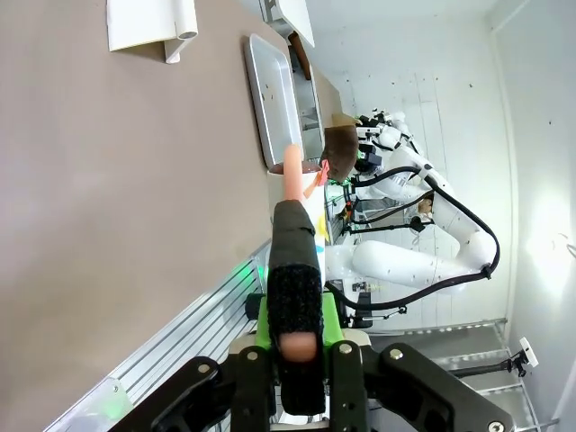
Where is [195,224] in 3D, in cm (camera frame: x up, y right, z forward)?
(1.3, -15.0, 47.8)

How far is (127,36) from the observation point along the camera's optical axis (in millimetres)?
306

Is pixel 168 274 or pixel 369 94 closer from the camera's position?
pixel 168 274

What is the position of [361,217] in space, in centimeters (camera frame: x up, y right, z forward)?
(13.6, 58.2, 277.8)

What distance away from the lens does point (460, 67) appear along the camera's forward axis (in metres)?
3.418

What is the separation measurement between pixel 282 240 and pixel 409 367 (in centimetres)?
6.8

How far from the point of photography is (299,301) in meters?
0.109

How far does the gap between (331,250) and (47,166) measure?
0.884 m

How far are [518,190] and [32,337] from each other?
453.1cm

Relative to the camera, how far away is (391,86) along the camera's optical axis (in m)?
3.734

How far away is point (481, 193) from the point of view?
146.16 inches

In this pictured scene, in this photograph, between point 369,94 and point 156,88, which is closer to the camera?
point 156,88

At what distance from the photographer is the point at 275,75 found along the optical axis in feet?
2.950

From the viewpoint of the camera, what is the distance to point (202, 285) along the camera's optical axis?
48.3cm

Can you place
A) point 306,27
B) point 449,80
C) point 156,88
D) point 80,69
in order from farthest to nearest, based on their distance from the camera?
point 449,80 > point 306,27 > point 156,88 > point 80,69

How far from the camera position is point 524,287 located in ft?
11.228

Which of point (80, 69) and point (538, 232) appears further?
point (538, 232)

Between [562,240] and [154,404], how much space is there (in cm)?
375.6

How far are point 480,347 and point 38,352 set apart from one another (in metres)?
4.611

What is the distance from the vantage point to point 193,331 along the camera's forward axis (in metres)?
0.667

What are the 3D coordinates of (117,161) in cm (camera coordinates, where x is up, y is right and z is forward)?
(8.2, -20.3, 33.0)

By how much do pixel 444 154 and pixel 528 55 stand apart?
170.5 cm

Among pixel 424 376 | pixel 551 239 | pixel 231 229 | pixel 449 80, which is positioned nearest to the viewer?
pixel 424 376
